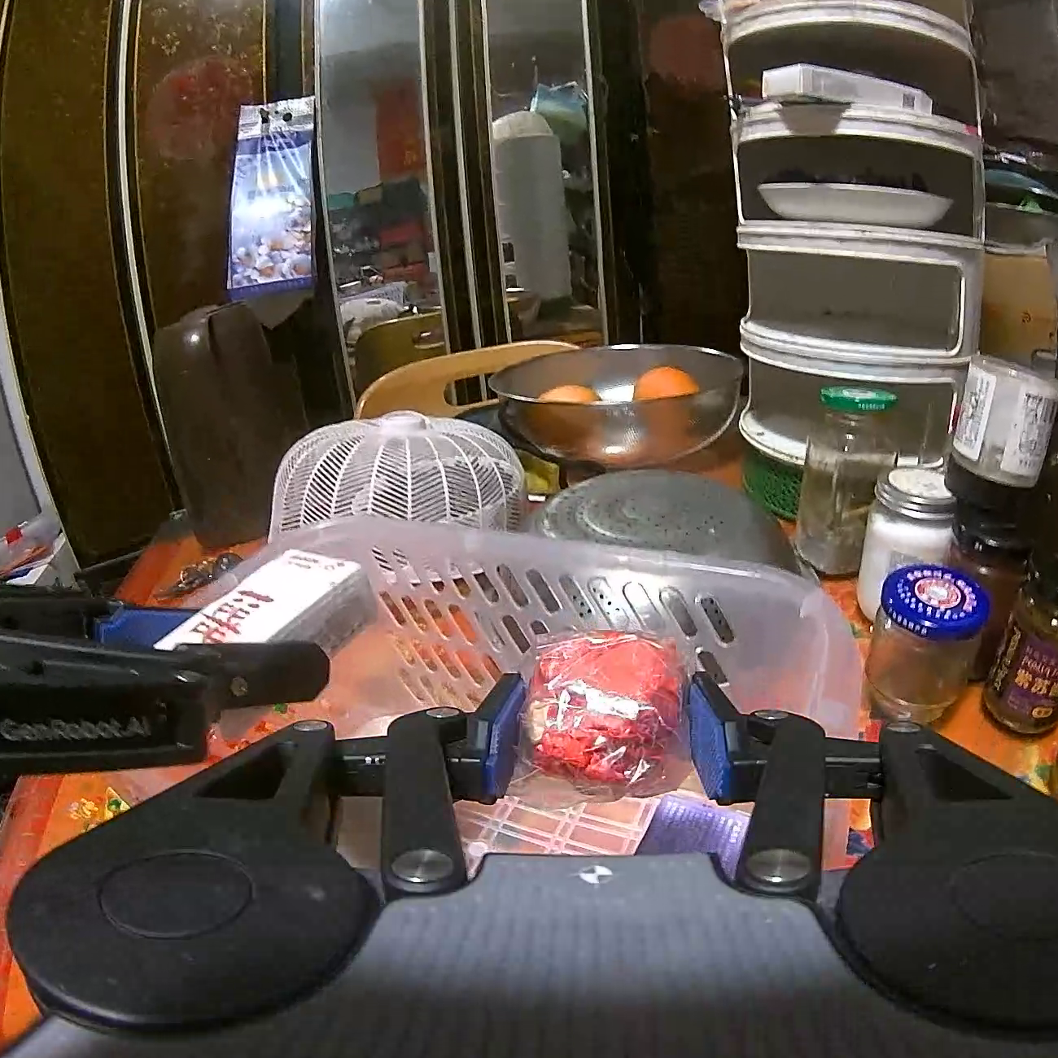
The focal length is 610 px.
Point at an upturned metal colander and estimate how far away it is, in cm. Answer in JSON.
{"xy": [662, 513], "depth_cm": 42.7}
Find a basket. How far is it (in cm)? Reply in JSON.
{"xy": [816, 627], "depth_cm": 21.6}
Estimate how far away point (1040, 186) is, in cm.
56.9
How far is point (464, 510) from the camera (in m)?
0.443
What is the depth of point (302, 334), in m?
0.937
